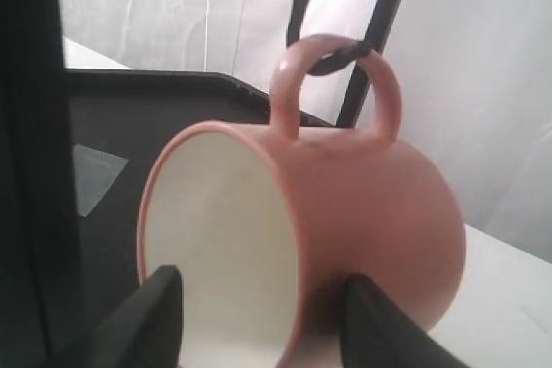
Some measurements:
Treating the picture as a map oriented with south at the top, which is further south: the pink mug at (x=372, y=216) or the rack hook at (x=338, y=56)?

the rack hook

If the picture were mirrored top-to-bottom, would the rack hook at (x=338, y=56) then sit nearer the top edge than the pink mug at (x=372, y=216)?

no

